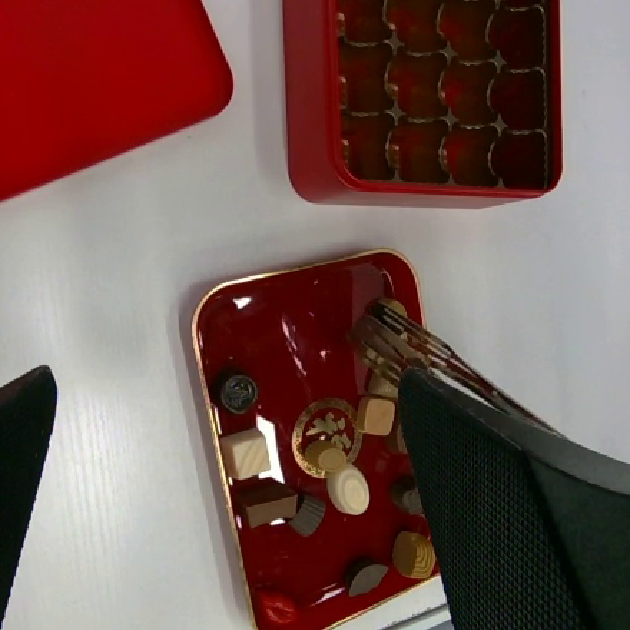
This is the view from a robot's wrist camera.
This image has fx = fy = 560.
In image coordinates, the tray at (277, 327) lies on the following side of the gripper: right.
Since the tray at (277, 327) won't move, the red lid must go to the right in the image to meet it.
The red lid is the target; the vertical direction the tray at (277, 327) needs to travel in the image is up.
